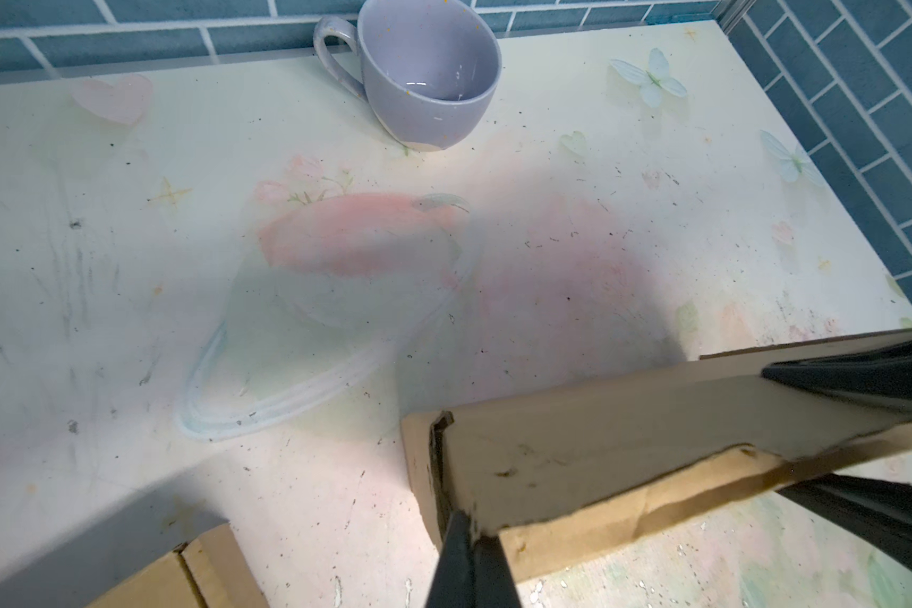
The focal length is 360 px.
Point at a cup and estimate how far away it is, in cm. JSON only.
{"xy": [424, 44], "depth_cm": 33.7}
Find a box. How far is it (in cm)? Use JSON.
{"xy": [201, 575], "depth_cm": 17.8}
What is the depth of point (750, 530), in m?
0.323
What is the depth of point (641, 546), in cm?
29.1
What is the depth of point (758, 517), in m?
0.328
